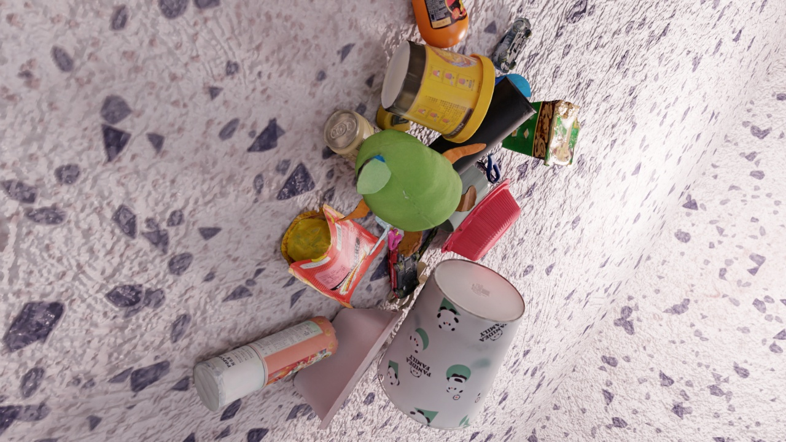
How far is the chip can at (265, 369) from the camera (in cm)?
84.8
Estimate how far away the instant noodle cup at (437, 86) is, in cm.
74.0
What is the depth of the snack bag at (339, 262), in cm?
85.2
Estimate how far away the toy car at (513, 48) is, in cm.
90.9
